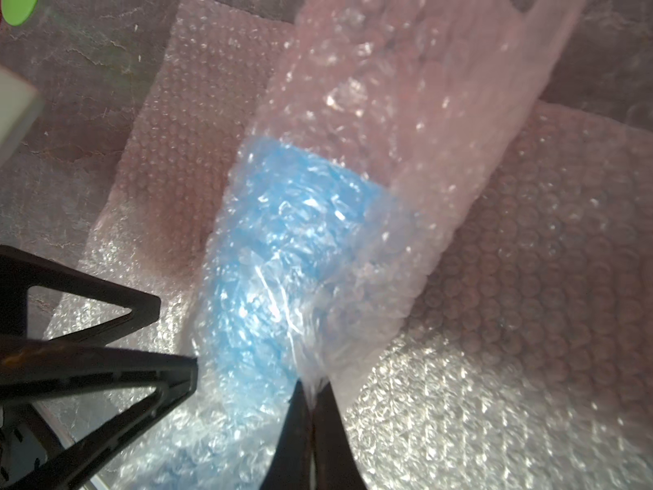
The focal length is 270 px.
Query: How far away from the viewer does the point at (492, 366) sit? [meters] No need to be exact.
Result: I'd say 0.15 m.
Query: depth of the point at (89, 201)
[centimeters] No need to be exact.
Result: Roughly 24 cm from the viewpoint.
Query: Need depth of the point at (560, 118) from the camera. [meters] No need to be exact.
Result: Depth: 0.14 m.
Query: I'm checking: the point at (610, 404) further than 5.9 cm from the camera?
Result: Yep
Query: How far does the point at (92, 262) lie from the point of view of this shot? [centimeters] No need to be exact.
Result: 23 cm.
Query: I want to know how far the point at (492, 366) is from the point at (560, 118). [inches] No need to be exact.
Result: About 5 in apart.
